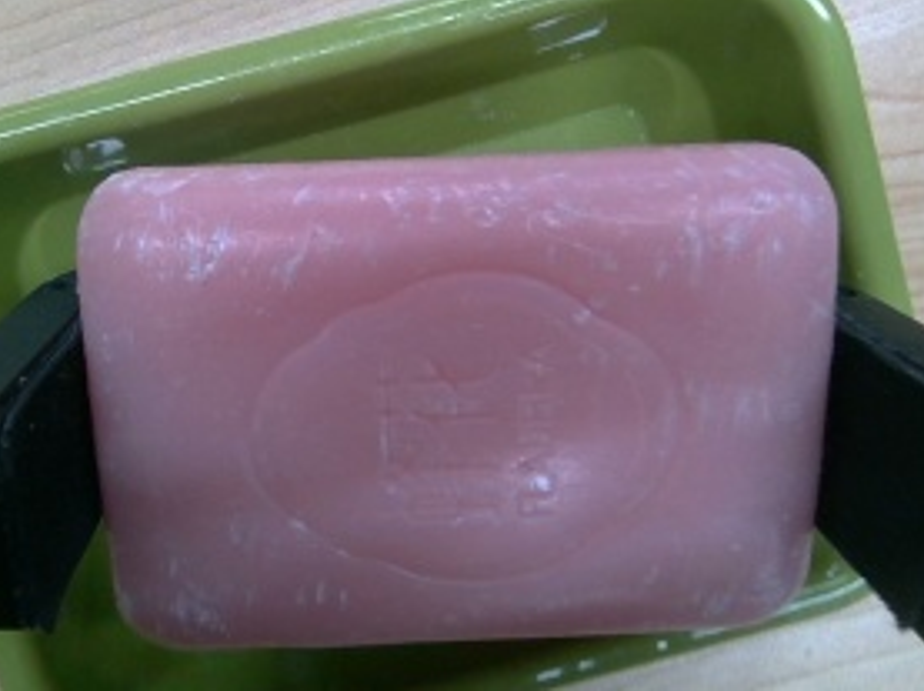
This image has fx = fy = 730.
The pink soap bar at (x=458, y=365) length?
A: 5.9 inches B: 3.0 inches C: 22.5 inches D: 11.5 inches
B
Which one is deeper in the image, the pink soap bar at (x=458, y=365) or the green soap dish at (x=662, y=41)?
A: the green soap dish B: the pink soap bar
A
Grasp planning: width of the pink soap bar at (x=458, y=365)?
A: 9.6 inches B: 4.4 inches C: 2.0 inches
C
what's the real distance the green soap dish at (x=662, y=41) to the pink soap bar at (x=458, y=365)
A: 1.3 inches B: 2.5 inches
B
